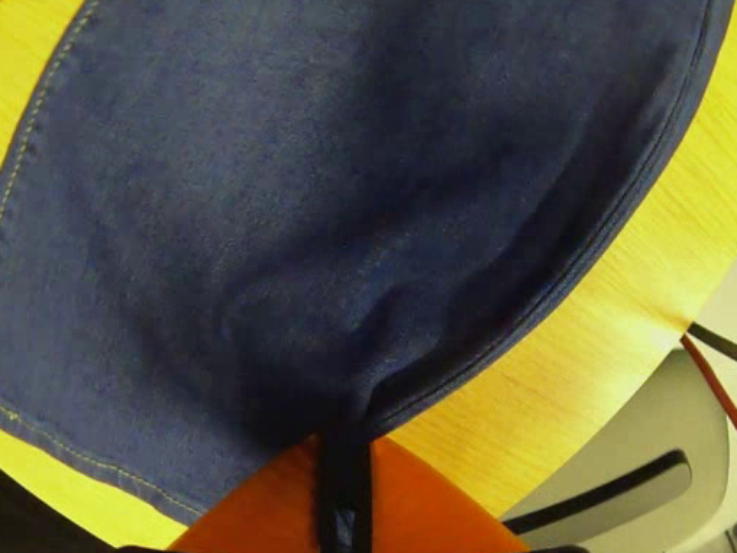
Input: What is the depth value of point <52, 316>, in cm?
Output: 12cm
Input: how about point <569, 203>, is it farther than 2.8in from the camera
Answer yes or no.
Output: yes
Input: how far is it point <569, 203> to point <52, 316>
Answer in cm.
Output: 16cm
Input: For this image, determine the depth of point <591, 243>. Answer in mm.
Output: 110mm
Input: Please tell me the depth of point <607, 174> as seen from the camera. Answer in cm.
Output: 11cm
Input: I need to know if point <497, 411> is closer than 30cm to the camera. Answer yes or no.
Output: yes
